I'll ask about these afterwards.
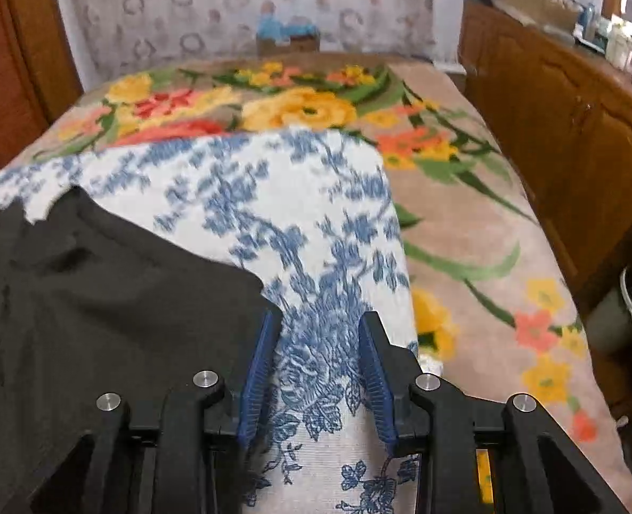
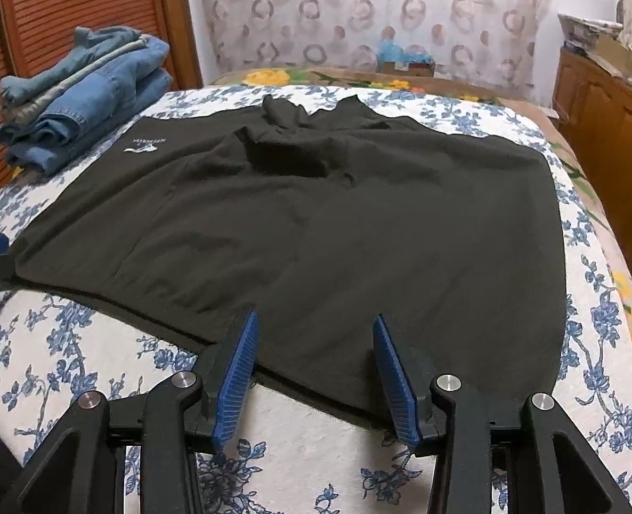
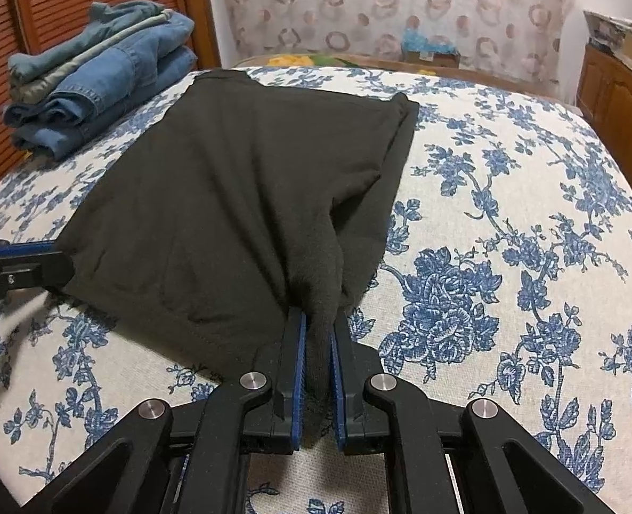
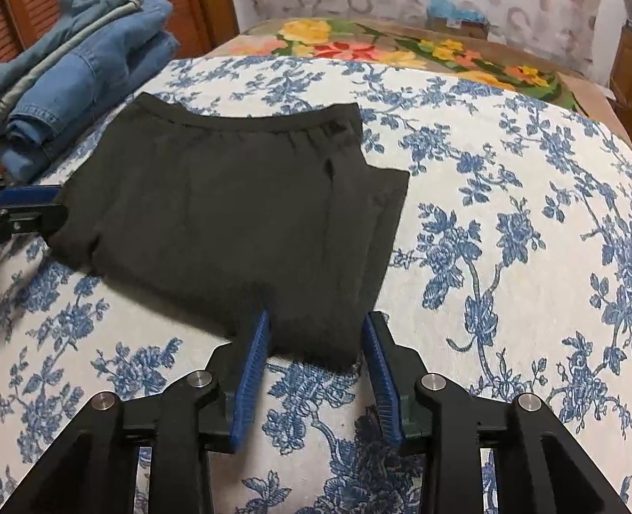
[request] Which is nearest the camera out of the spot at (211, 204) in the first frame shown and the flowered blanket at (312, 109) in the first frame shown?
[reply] It looks like the spot at (211, 204) in the first frame shown is nearer.
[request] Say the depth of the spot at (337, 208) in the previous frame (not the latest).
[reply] Looks like 17.0cm.
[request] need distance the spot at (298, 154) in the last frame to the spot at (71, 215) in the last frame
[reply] ~15.3cm
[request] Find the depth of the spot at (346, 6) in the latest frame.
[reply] I'd estimate 156.0cm.
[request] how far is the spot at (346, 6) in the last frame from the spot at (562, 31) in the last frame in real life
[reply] It's about 130.7cm.
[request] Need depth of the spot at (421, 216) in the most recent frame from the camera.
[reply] It's 16.8cm away.
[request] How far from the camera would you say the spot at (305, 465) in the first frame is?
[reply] I'd estimate 11.1cm.
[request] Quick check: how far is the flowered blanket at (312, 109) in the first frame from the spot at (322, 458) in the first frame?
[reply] Somewhere around 86.5cm.
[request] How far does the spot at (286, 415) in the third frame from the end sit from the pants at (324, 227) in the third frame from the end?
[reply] I'd say 10.8cm.
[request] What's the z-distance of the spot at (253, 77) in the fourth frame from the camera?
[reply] About 28.7cm.
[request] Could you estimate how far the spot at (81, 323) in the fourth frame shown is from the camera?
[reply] I'd say 15.0cm.
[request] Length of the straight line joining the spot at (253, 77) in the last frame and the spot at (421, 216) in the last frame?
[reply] About 22.9cm apart.
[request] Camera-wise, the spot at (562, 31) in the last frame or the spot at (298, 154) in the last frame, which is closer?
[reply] That's the spot at (298, 154) in the last frame.
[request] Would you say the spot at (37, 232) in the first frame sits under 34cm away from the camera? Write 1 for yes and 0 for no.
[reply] 1
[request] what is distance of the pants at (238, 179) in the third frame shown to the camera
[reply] It's roughly 18.8cm from the lens.
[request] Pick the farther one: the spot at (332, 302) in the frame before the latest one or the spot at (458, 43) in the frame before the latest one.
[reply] The spot at (458, 43) in the frame before the latest one sits farther back.
